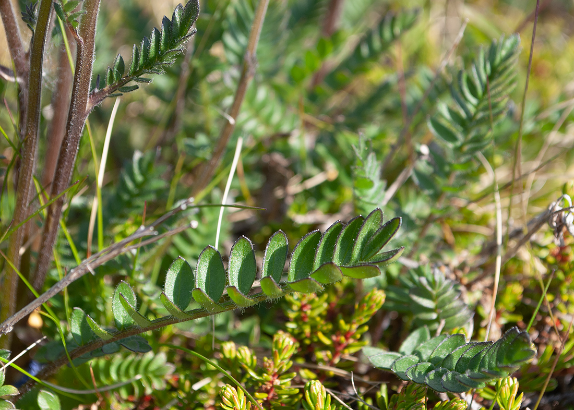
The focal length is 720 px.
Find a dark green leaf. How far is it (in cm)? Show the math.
Pixel: (242, 265)
Edges: (242, 236), (242, 293)
Apparent size = 293 - 236 = 57 px
Actual size: about 1.6 cm
Depth = focal length * actual size / apparent size = 720 * 1.6 / 57 = 20.2 cm
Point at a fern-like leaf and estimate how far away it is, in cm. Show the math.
Pixel: (242, 270)
Edges: (72, 330), (396, 231)
Apparent size = sqrt((396 - 72)^2 + (330 - 231)^2) = 339 px
Actual size: about 9.5 cm
Depth = focal length * actual size / apparent size = 720 * 9.5 / 339 = 20.2 cm
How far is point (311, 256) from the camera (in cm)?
20.1
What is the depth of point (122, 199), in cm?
26.4
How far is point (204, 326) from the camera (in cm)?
25.5
